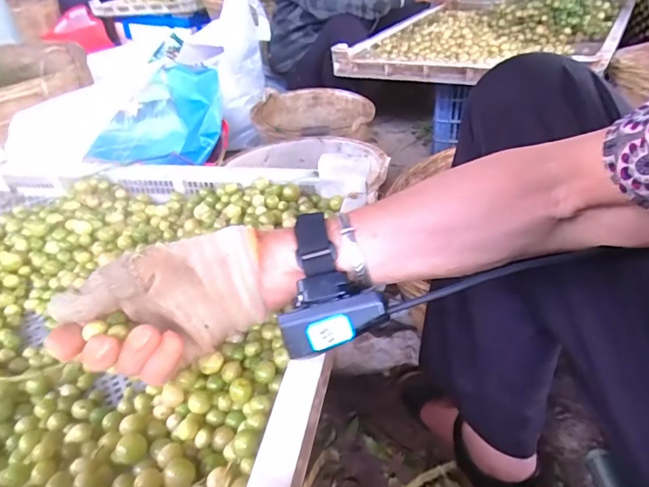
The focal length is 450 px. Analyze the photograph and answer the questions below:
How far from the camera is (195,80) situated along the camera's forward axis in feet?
2.554

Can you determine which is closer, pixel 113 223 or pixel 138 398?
pixel 138 398

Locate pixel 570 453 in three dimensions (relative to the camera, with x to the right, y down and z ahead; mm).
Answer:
(318, 272, 582)

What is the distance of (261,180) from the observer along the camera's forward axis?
0.539 meters

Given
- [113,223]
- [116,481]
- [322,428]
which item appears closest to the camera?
[116,481]

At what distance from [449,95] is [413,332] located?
71.8 centimetres

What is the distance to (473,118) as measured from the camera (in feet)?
1.257

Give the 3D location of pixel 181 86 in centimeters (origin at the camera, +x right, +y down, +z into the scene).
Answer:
(-25.0, -27.5, 78.5)

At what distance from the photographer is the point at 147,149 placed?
831 millimetres

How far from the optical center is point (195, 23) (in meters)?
1.999

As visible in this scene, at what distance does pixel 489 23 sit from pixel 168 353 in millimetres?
1235

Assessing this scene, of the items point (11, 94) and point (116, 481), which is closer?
point (116, 481)

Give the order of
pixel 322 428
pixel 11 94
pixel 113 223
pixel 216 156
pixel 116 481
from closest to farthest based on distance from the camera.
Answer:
pixel 116 481, pixel 113 223, pixel 322 428, pixel 216 156, pixel 11 94

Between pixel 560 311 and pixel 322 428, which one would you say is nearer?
pixel 560 311

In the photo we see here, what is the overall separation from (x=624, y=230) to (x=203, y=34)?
4.304 feet

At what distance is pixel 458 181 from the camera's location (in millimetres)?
305

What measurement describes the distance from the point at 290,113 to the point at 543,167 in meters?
1.051

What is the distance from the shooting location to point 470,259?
0.306m

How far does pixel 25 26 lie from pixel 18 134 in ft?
3.960

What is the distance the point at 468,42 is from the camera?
1124 mm

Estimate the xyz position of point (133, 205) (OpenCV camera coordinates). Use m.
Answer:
(-0.231, -0.046, 0.542)

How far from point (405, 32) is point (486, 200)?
3.804 feet

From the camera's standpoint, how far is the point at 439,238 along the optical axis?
0.300 meters
